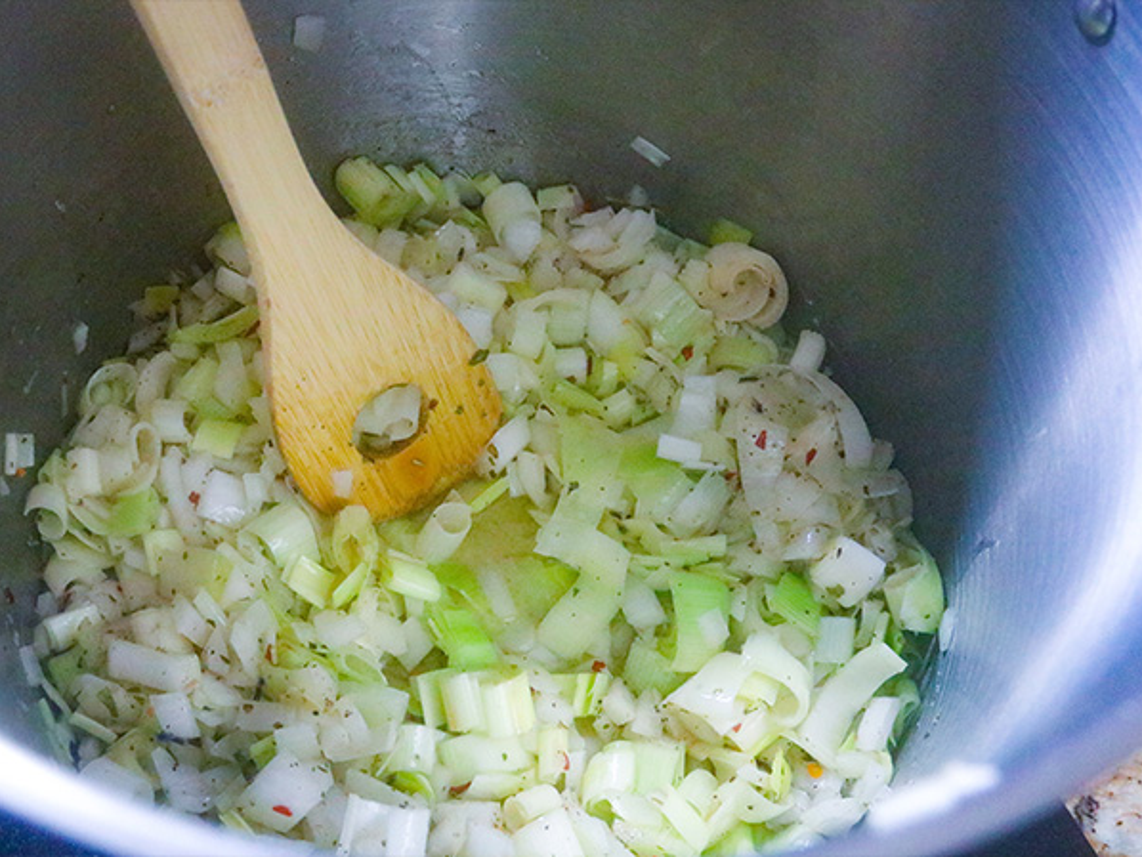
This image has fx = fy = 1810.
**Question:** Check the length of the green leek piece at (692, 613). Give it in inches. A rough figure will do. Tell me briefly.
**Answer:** 1 inch.

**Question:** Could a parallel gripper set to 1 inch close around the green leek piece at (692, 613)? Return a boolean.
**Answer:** true

